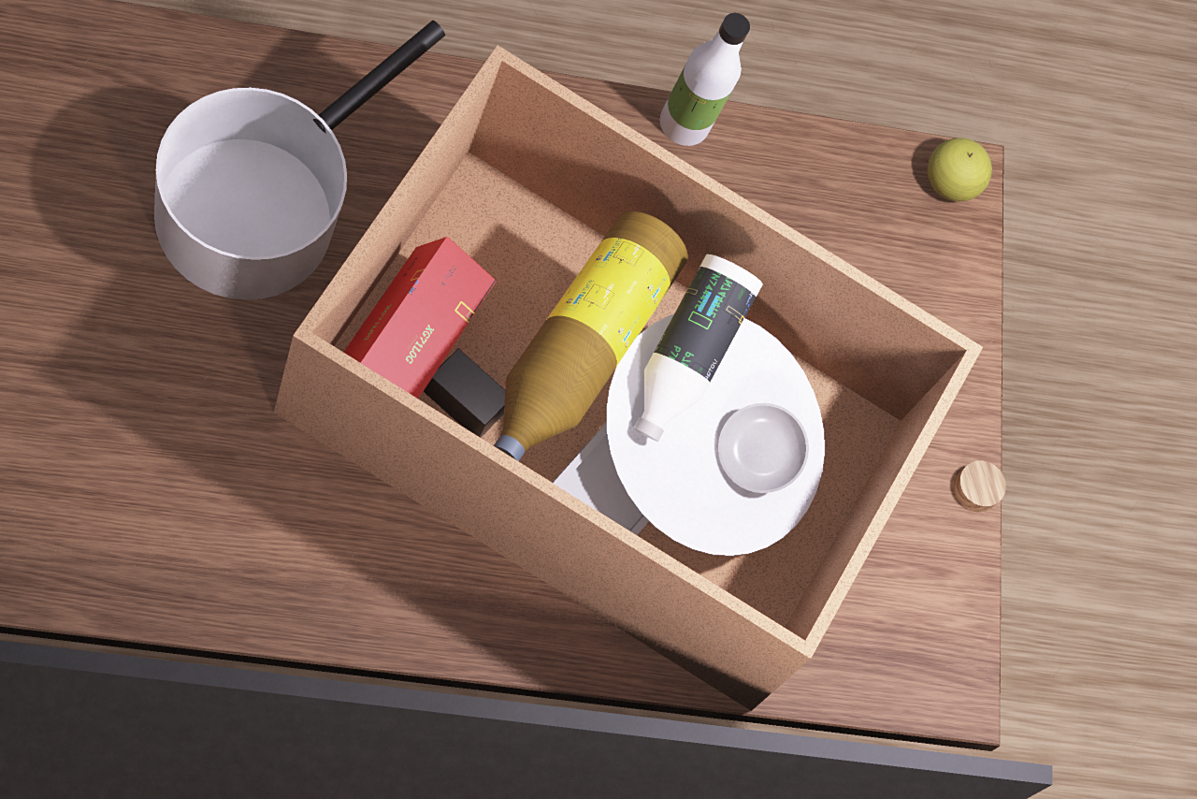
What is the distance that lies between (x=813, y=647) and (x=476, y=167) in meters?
0.707

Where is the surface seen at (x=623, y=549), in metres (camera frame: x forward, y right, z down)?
(2.436, 0.025, 0.149)

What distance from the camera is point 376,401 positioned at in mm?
2452

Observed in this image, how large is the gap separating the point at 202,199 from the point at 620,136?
47.2cm

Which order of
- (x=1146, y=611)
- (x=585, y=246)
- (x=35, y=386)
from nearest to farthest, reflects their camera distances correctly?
(x=35, y=386) < (x=585, y=246) < (x=1146, y=611)

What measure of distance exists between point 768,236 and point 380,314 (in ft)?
1.379

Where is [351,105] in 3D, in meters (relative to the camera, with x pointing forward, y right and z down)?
(2.638, -0.265, -0.315)

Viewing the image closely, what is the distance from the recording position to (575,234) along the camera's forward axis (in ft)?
9.089

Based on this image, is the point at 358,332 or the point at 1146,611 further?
the point at 1146,611

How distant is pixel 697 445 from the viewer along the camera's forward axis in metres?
2.616

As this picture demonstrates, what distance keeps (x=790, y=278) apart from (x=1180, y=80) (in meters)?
1.478

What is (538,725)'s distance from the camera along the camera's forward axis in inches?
96.11

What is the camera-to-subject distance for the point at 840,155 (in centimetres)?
288.2

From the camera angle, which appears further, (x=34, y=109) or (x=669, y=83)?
(x=669, y=83)

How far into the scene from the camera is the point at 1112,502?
3594mm

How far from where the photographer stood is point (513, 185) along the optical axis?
2.776 m

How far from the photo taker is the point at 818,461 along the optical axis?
266.3cm
